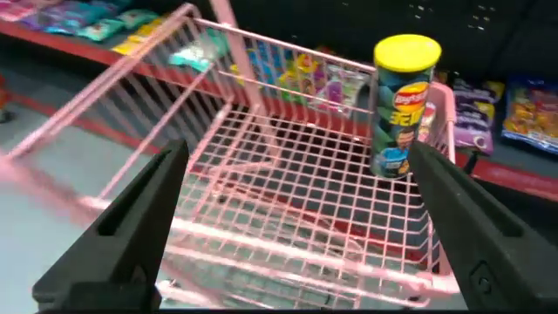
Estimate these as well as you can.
Q1. Let me know the depth of the can @ x=404, y=105. Give it in inches. Just the number.
A1. 14.0

Q2. Let me know the depth of the surface at x=47, y=57. Give it in inches. Just the number.
A2. 58.9

Q3. Let me know the depth of the surface at x=527, y=26. Give it in inches. Just the number.
A3. 25.6

Q4. Let me know the depth of the surface at x=532, y=70. Give it in inches. Just the number.
A4. 28.0

Q5. Let me know the depth of the surface at x=485, y=160. Give it in inches. Just the number.
A5. 23.8

